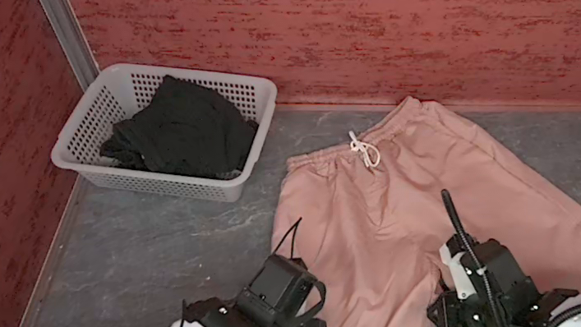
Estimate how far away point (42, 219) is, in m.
1.051
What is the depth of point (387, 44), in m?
1.139
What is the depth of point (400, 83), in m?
1.225
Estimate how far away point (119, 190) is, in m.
1.088
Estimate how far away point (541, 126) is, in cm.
121.5
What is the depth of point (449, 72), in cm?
119.2
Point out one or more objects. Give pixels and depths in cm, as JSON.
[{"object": "white plastic basket", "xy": [82, 142], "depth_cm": 108.1}, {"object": "black shorts", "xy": [168, 133], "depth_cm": 108.0}]
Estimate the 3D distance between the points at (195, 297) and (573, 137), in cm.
78.1
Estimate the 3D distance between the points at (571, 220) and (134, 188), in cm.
78.3
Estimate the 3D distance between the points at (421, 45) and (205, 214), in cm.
51.2
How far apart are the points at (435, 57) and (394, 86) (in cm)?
11.1
